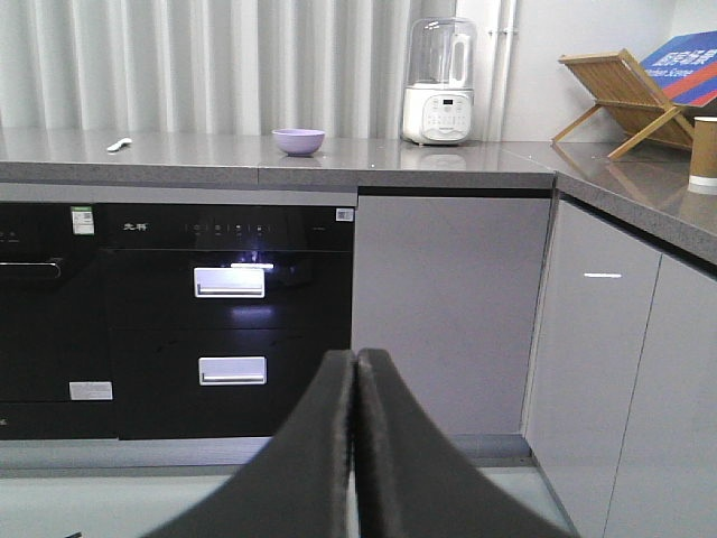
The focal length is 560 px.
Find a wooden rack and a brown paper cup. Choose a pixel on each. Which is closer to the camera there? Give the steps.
Wooden rack: at (616, 79), depth ≈ 154.7 cm
Brown paper cup: at (700, 151), depth ≈ 115.0 cm
Compare the depths: 115.0 < 154.7
Closer to the camera: brown paper cup
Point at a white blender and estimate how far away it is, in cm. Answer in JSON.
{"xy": [439, 75], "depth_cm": 172.9}
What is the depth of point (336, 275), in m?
1.36
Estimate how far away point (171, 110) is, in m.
1.83
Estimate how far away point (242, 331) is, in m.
1.39
